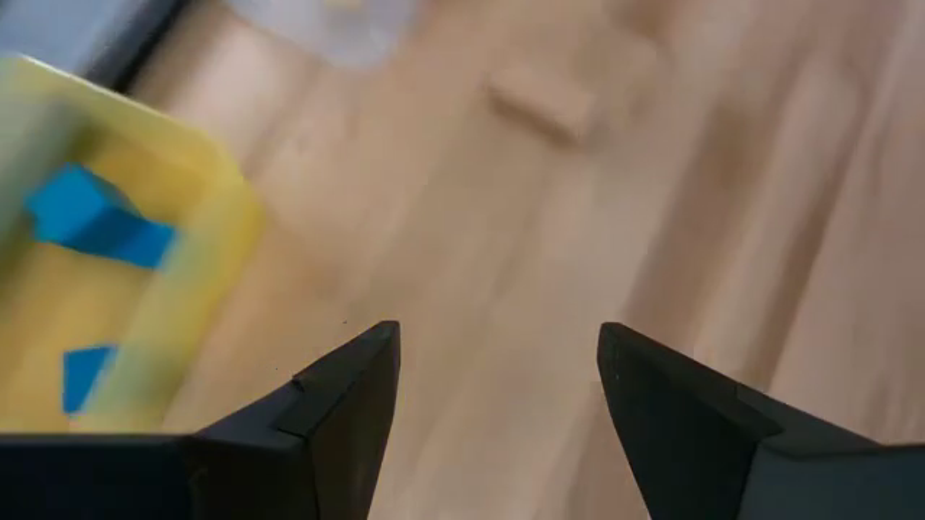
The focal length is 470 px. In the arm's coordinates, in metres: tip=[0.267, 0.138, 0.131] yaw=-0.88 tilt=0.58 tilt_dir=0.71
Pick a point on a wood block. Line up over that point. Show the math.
Wood block: at (544, 96)
Going straight down, the gripper lands at: (491, 363)
Gap right in the image ≈ 0.034 m
Gap up in the image ≈ 0.157 m
Image right, in the arm's axes = (cos(yaw), sin(yaw)) = (cos(-0.88), sin(-0.88)) = (0.637, -0.771)
Image up, in the arm's axes = (-sin(yaw), cos(yaw)) = (0.771, 0.637)
Move = gap right × image right + gap up × image up = 0.034 × (0.637, -0.771) + 0.157 × (0.771, 0.637) = (0.143, 0.074) m
Goal = tip + move = (0.267, 0.138) + (0.143, 0.074) = (0.410, 0.212) m
Distance to move = √(0.143² + 0.074²) = 0.161 m
Already lined up (within 0.02 m)? 0.161 ≥ 0.02, so no
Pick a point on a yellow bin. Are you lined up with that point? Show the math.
Yellow bin: at (81, 301)
Going straight down, the gripper lands at: (491, 363)
Gap right in the image ≈ -0.226 m
Gap up in the image ≈ 0.035 m
Image right, in the arm's axes = (cos(yaw), sin(yaw)) = (cos(-0.88), sin(-0.88)) = (0.637, -0.771)
Image up, in the arm's axes = (-sin(yaw), cos(yaw)) = (0.771, 0.637)
Move = gap right × image right + gap up × image up = -0.226 × (0.637, -0.771) + 0.035 × (0.771, 0.637) = (-0.117, 0.197) m
Goal = tip + move = (0.267, 0.138) + (-0.117, 0.197) = (0.150, 0.335) m
Distance to move = √((-0.117)² + 0.197²) = 0.229 m
Lined up (within 0.02 m)? 0.229 ≥ 0.02, so no
